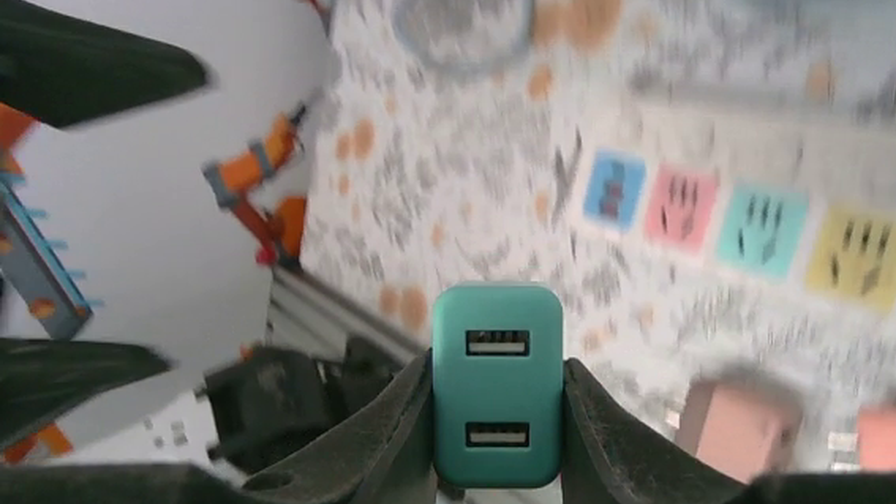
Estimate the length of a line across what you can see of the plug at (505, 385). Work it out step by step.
Physical span: about 2.5 cm
Edges: (433, 385), (561, 385)
Span in the image = 561 - 433 = 128 px
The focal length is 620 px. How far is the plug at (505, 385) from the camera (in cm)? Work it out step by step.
Distance from the camera = focal length * physical span / span in the image = 620 * 2.5 / 128 = 12.1 cm
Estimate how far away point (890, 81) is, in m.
0.255
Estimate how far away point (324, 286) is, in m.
0.645
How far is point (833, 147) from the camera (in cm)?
24.3
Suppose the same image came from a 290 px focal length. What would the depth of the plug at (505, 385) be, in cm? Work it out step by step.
Distance from the camera = focal length * physical span / span in the image = 290 * 2.5 / 128 = 5.7 cm
